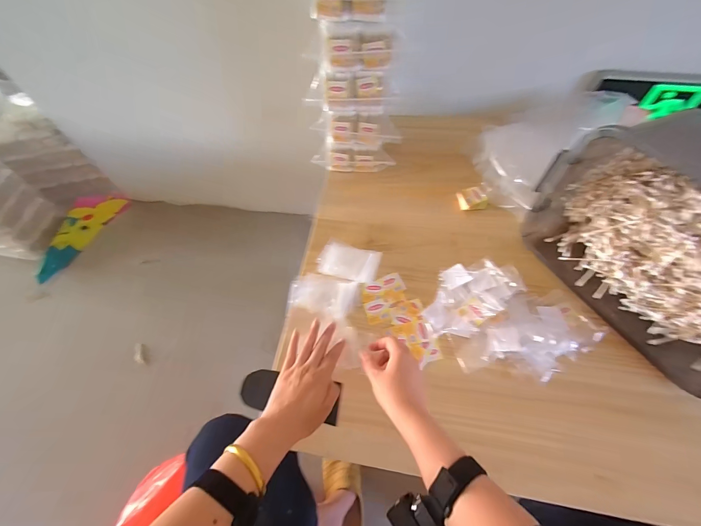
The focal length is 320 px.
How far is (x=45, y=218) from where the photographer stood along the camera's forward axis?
129.3 cm

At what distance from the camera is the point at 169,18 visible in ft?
3.881

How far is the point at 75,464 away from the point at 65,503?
10.3cm

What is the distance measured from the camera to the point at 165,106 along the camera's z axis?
1262 millimetres

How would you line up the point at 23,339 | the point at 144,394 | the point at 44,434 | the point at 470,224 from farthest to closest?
1. the point at 144,394
2. the point at 44,434
3. the point at 23,339
4. the point at 470,224

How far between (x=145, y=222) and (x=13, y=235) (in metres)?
0.415

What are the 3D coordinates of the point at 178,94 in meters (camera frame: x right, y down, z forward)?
(-0.695, -0.683, 1.285)

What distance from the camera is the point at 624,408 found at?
18.77 inches

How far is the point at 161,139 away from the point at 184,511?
137.7 centimetres

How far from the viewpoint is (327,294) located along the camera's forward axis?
584 mm

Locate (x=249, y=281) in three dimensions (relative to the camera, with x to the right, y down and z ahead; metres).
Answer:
(-0.523, 0.097, 1.648)

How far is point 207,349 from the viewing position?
1.417 m

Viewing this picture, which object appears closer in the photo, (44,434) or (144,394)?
(44,434)

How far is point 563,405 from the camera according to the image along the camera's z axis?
0.536 meters

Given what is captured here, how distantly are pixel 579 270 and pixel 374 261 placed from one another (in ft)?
1.198

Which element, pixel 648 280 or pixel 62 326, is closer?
pixel 648 280

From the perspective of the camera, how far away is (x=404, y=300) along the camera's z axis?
57.2 cm

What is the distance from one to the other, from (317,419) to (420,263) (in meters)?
0.377

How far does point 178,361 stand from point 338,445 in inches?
30.58

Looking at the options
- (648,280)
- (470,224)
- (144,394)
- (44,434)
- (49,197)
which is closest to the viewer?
(648,280)

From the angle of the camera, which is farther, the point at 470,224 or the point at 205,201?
the point at 205,201

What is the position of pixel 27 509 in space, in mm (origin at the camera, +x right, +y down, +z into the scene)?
(-880, 671, 864)

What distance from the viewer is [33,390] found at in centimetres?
81.6
